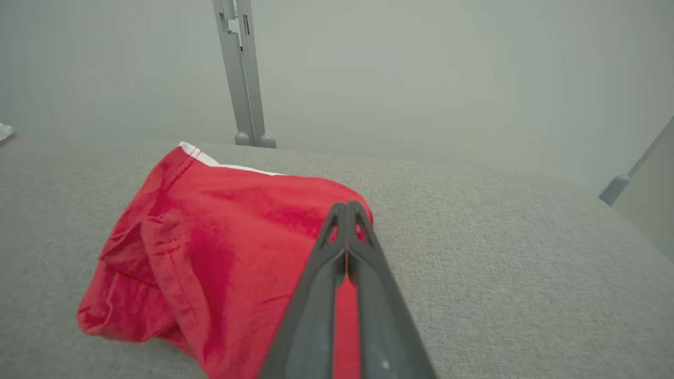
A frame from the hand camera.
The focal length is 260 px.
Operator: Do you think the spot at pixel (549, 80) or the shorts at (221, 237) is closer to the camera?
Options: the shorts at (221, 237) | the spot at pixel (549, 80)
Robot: the shorts at (221, 237)
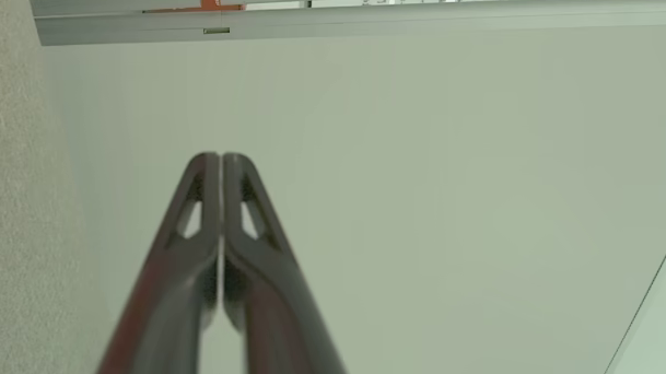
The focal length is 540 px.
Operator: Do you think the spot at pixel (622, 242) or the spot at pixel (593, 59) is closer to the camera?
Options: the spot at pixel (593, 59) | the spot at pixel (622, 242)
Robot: the spot at pixel (593, 59)
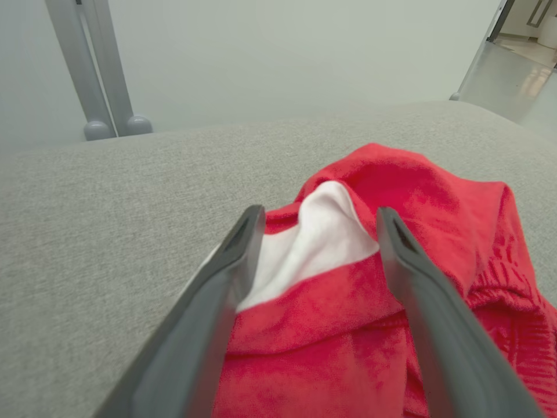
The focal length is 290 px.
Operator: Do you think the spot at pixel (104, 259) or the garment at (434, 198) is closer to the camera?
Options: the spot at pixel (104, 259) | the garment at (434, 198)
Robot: the garment at (434, 198)
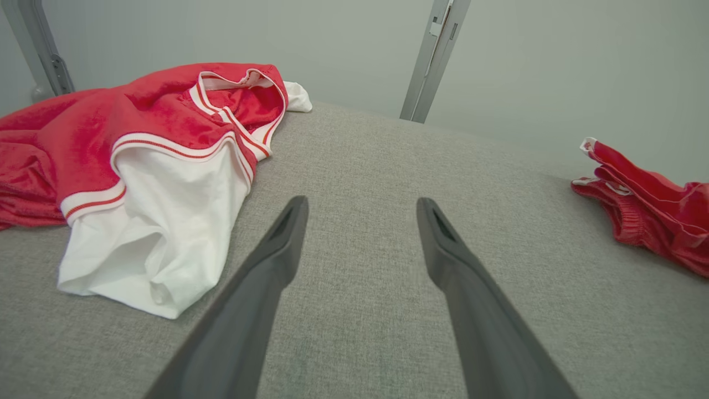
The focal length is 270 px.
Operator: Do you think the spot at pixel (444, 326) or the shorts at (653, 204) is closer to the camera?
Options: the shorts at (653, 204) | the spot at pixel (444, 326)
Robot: the spot at pixel (444, 326)
